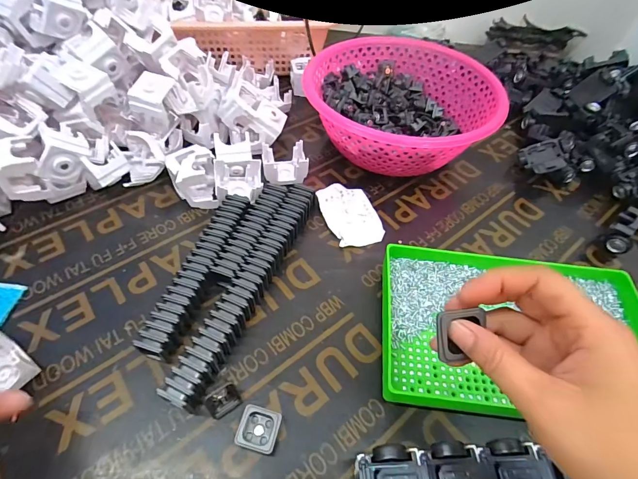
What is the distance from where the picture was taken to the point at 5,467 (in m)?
0.263

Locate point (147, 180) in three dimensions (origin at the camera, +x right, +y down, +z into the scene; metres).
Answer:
(-0.216, -0.075, 0.440)

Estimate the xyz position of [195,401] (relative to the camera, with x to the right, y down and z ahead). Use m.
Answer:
(-0.099, 0.130, 0.281)

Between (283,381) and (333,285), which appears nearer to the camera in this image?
(283,381)

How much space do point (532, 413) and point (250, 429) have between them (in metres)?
0.207

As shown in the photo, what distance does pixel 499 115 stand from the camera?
1.369ft

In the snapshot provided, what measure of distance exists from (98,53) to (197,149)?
151 millimetres

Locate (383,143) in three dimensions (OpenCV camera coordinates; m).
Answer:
(0.074, -0.112, 0.405)

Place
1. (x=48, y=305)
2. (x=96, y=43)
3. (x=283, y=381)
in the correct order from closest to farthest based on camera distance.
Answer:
(x=283, y=381) < (x=48, y=305) < (x=96, y=43)

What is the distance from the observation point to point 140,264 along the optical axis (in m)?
0.376

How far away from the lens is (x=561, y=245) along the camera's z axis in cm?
41.8

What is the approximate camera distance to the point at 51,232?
39.5 centimetres

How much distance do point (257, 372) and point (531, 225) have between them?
371mm

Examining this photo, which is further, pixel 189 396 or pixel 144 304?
pixel 144 304

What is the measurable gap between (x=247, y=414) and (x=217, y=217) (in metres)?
0.203

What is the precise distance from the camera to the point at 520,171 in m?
0.498

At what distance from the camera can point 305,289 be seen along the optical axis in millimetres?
368

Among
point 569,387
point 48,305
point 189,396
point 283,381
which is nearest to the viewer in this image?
point 569,387

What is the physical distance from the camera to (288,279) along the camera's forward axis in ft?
1.230

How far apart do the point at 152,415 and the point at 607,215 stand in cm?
56.5

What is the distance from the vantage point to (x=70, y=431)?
279 mm

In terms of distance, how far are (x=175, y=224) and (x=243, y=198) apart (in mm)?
87

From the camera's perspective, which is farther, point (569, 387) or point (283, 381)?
point (283, 381)
